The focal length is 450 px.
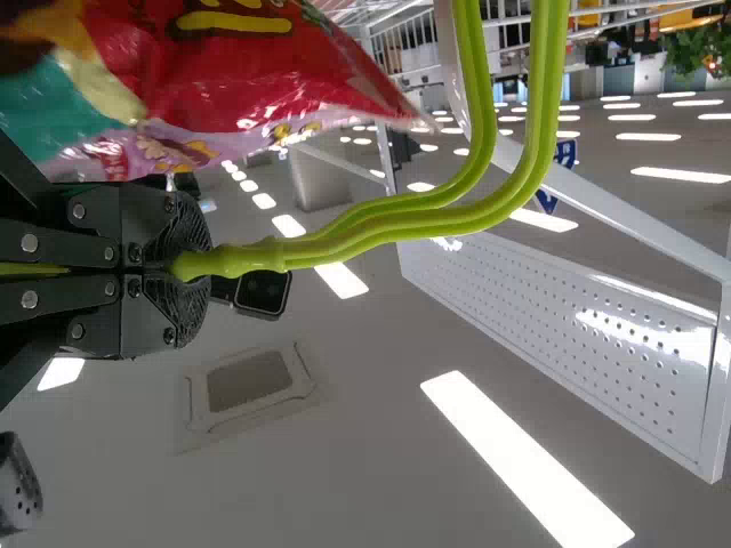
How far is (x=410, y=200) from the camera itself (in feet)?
0.52
